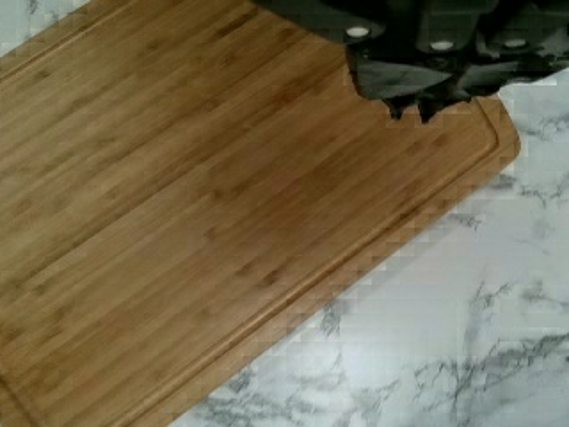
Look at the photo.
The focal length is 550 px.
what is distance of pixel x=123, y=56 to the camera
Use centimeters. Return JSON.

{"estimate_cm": 42.4}

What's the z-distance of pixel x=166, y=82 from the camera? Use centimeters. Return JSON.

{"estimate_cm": 41.8}

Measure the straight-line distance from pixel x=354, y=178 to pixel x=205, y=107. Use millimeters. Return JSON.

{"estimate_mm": 123}

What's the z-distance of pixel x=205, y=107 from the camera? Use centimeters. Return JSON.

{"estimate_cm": 41.2}

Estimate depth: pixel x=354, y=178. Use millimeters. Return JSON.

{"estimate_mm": 394}

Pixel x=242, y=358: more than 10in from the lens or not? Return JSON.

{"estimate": true}

